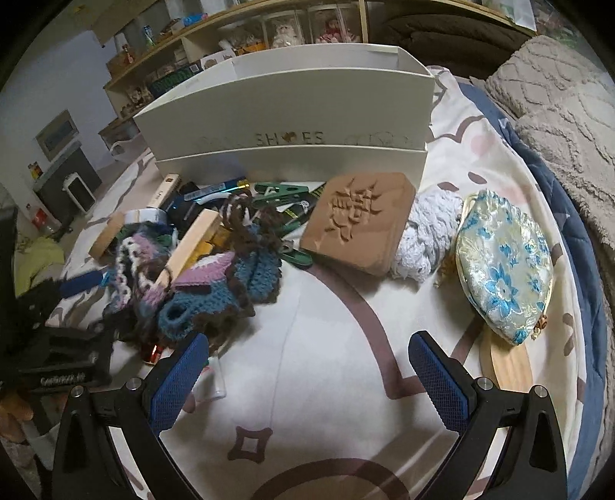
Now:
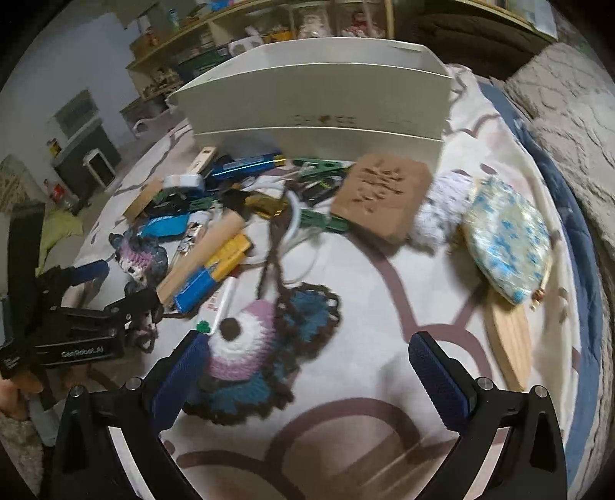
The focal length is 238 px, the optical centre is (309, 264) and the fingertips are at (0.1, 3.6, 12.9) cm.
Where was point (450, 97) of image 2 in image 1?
[431, 100]
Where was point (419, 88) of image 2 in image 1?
[397, 92]
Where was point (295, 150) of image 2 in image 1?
[261, 174]
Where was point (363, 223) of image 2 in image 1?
[338, 256]
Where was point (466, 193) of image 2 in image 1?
[456, 213]
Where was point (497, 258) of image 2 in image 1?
[495, 295]
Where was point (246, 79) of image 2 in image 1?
[211, 94]
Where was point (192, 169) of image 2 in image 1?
[154, 200]
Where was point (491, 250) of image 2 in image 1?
[488, 287]
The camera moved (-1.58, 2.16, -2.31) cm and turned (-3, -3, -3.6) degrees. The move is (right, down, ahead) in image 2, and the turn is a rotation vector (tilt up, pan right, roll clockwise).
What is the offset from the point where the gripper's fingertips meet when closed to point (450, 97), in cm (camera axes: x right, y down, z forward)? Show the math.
In image 1: (431, 100)
Lens distortion: too large to triangulate
Depth by eye ≈ 14.0 cm
Right of the camera ≈ 12.1 cm
Down from the camera ≈ -14.4 cm
From the fingertips = (right, down, depth) − fingertips = (12.1, -14.4, 14.0) − (0.1, 3.6, 12.9) = (12.0, -18.0, 1.1) cm
Is that point where the fingertips would close? no
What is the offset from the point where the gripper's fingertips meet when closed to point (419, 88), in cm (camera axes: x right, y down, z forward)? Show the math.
In image 1: (397, 92)
Lens distortion: too large to triangulate
Depth by eye ≈ 14.5 cm
Right of the camera ≈ 9.4 cm
Down from the camera ≈ -15.1 cm
From the fingertips = (right, down, depth) − fingertips = (9.4, -15.1, 14.5) − (0.1, 3.6, 12.9) = (9.3, -18.7, 1.6) cm
Is that point where the fingertips would close? no
